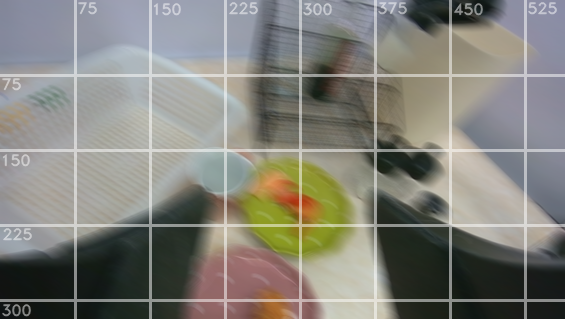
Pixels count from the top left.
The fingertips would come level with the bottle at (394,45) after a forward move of 352 mm.
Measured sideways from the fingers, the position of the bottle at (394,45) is 170 mm to the right.
